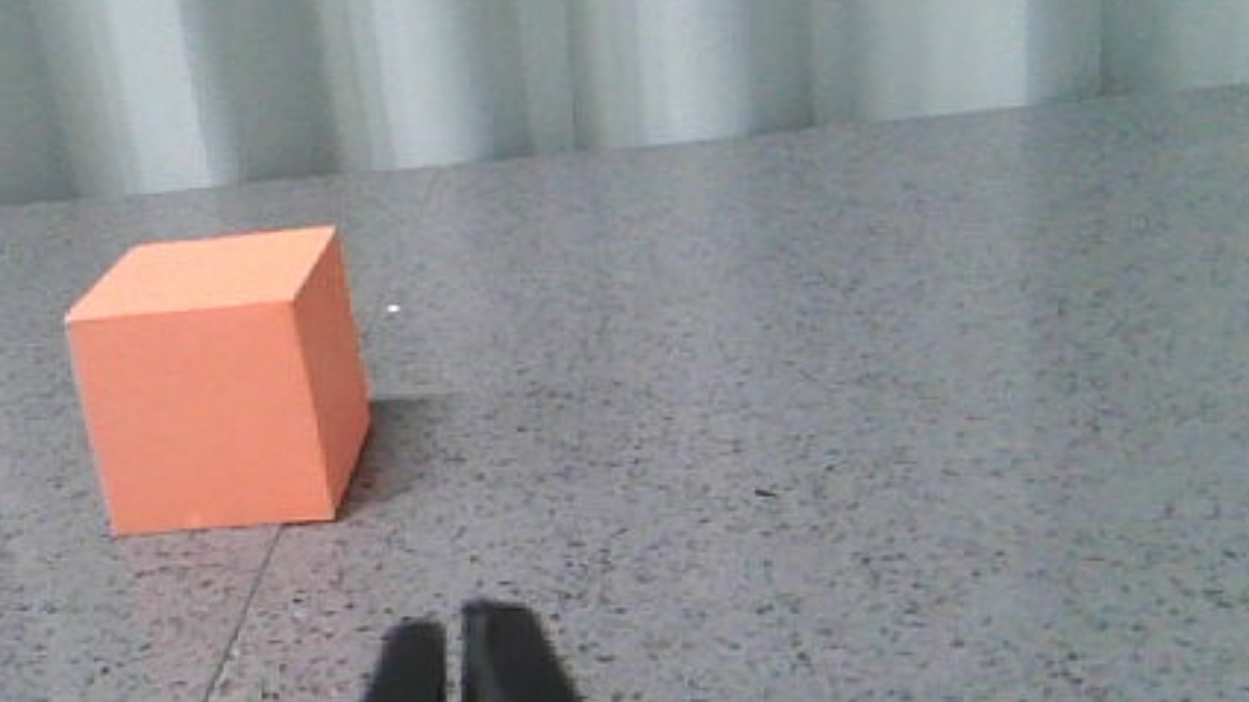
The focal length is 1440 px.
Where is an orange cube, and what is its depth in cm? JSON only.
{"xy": [216, 351], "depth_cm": 36.1}
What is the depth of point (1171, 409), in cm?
37.2
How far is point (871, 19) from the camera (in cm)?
68.6
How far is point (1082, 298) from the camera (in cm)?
44.7
